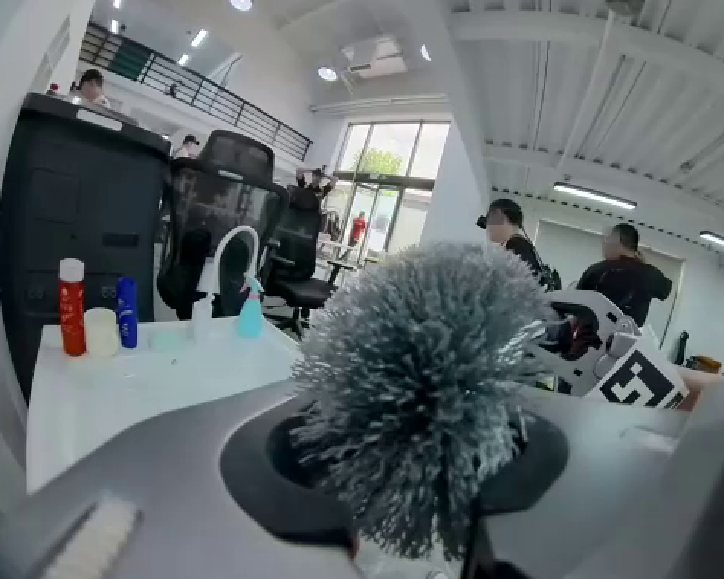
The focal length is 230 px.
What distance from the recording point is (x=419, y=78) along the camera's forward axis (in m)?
3.465

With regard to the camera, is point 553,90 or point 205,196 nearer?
point 205,196

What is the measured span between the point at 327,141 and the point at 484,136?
4192 mm

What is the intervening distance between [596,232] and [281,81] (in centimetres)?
727.8

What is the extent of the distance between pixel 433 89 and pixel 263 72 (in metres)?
3.696

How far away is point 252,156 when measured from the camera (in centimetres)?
78.9

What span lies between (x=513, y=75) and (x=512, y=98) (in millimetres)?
327

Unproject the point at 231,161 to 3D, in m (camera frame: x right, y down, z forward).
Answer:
(-0.508, -0.462, 0.745)

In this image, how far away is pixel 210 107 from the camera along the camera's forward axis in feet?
11.354

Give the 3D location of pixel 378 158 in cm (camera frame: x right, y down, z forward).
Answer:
(31.1, -302.8, 479.2)

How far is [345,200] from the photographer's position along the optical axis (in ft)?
17.366

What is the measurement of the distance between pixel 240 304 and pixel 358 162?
5.093 m

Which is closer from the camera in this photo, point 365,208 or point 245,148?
point 245,148

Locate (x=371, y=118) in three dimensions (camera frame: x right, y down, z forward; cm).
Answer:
(13.3, -411.5, 467.4)

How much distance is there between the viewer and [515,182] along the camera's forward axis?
2915mm

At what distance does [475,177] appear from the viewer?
9.580ft

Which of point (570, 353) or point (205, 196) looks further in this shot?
point (205, 196)

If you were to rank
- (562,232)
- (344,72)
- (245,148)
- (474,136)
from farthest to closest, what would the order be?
(344,72) > (562,232) > (474,136) > (245,148)

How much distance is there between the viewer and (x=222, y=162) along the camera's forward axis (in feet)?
2.414

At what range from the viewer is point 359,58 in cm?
322.0

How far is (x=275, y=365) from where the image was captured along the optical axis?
25.63 inches

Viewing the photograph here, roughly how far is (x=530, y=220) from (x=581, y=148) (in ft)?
5.788

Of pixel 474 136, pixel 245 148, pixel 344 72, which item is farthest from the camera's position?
pixel 344 72
